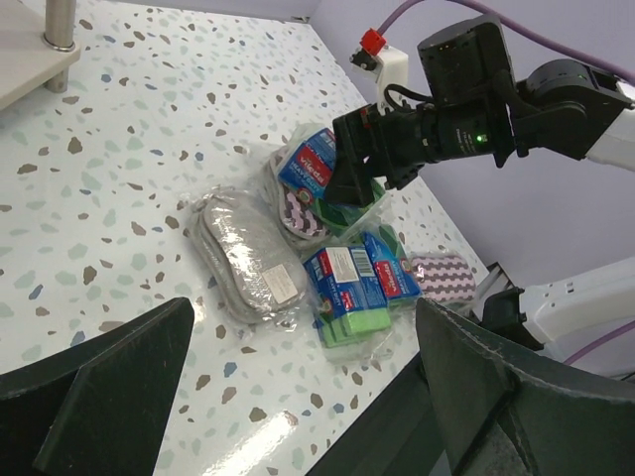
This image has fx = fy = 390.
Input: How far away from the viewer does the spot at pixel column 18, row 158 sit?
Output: 0.400 metres
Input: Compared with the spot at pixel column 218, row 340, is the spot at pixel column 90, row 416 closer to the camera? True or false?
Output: true
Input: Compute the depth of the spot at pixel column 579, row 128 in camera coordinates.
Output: 0.313 metres
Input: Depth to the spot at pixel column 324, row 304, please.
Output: 0.491 metres
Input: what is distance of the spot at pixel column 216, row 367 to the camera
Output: 0.411 metres
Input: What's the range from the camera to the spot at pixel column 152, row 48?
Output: 0.584 metres
